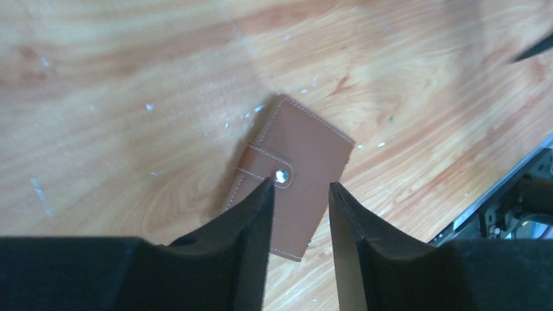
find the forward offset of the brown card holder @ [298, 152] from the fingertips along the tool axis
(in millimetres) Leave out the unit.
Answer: 59
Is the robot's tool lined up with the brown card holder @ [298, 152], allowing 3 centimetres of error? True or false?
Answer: False
